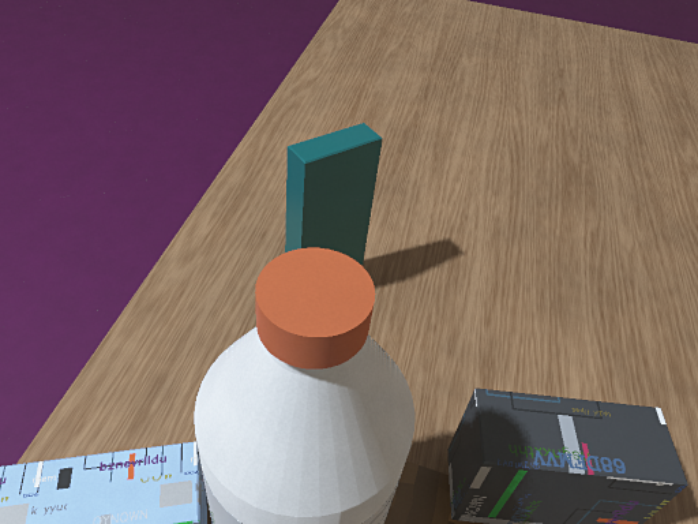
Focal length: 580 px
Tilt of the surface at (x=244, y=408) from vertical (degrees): 31
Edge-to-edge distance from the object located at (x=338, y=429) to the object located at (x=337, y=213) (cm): 11.2
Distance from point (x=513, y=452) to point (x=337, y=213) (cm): 16.1
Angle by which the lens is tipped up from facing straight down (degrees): 45
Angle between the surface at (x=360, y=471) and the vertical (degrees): 31
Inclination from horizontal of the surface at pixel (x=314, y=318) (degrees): 0
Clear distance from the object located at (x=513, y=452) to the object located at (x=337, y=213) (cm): 12.7
